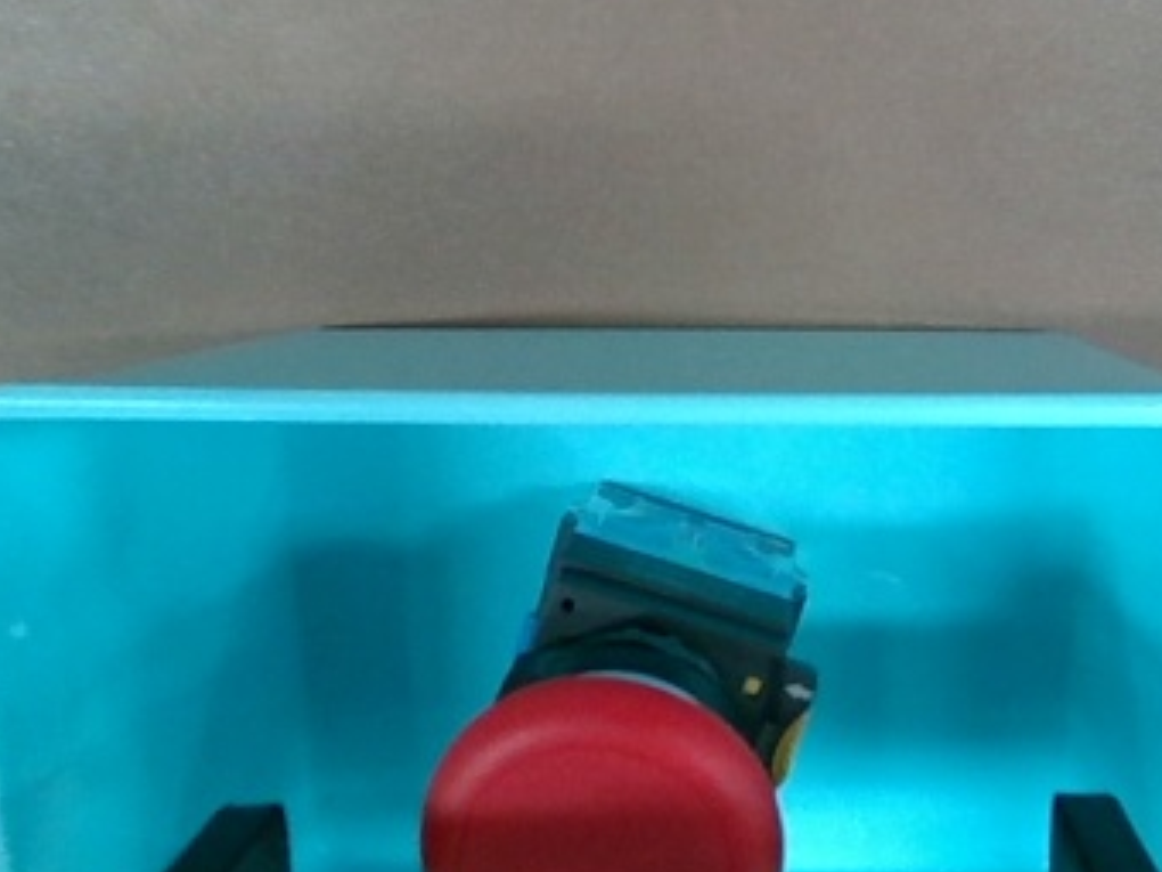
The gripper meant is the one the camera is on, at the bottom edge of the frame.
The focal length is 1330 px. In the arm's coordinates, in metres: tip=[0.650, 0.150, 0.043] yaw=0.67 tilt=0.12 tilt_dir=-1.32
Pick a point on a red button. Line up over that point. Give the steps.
Red button: pixel (606, 839)
Spot straight below the gripper: (676, 833)
Gap right in the picture ≈ -0.003 m
Gap up in the picture ≈ 0.017 m
Picture right, in the arm's axes = (cos(yaw), sin(yaw)) = (cos(0.67), sin(0.67)) = (0.784, 0.621)
Picture up, in the arm's axes = (-sin(yaw), cos(yaw)) = (-0.621, 0.784)
Move = gap right × picture right + gap up × picture up = -0.003 × (0.784, 0.621) + 0.017 × (-0.621, 0.784) = (-0.013, 0.011) m
Goal = tip + move = (0.650, 0.150) + (-0.013, 0.011) = (0.637, 0.161) m
Distance to move = √((-0.013)² + 0.011²) = 0.017 m
Already lined up (within 0.02 m)? 0.017 < 0.02, so yes
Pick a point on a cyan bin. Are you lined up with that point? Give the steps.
Cyan bin: pixel (32, 593)
Spot straight below the gripper: (676, 833)
Gap right in the picture ≈ -0.070 m
Gap up in the picture ≈ 0.037 m
Picture right, in the arm's axes = (cos(yaw), sin(yaw)) = (cos(0.67), sin(0.67)) = (0.784, 0.621)
Picture up, in the arm's axes = (-sin(yaw), cos(yaw)) = (-0.621, 0.784)
Move = gap right × picture right + gap up × picture up = -0.070 × (0.784, 0.621) + 0.037 × (-0.621, 0.784) = (-0.078, -0.014) m
Goal = tip + move = (0.650, 0.150) + (-0.078, -0.014) = (0.572, 0.136) m
Distance to move = √((-0.078)² + (-0.014)²) = 0.079 m
Lined up (within 0.02 m)? 0.079 ≥ 0.02, so no
